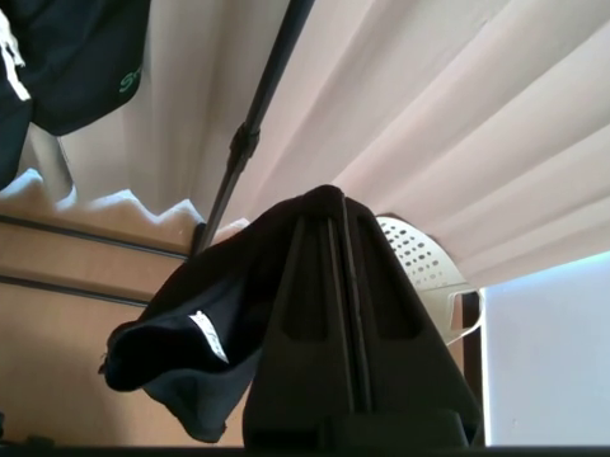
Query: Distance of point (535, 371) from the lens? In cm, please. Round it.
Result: 121 centimetres
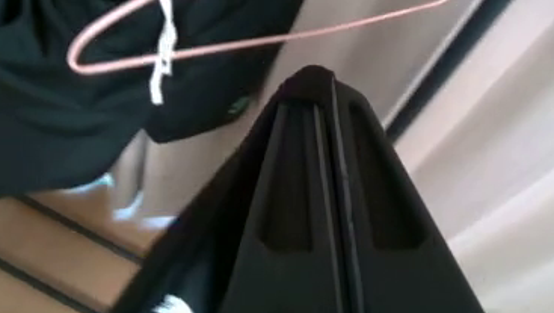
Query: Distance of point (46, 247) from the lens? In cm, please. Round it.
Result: 126 centimetres
